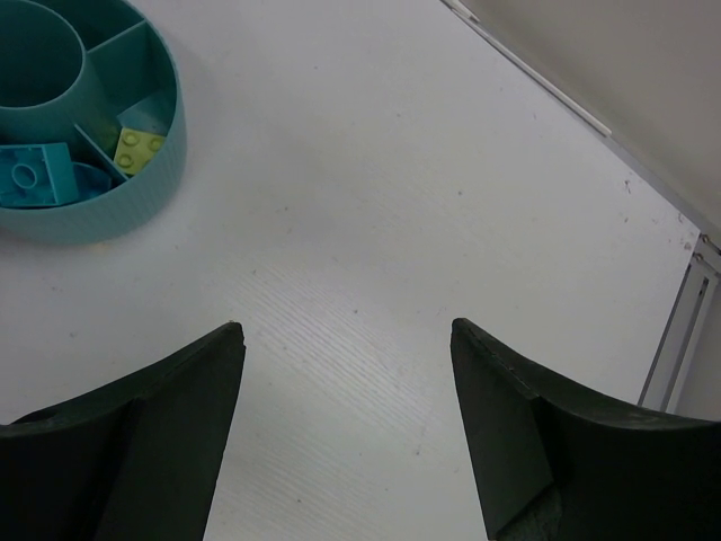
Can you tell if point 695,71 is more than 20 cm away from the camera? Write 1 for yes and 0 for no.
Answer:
1
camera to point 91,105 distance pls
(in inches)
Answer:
about 9.6 in
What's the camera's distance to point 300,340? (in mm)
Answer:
about 347 mm
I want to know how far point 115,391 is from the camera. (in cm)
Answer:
about 8.9 cm
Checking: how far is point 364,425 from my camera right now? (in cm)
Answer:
about 34.8 cm
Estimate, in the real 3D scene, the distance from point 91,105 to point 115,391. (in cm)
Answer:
about 21.8 cm
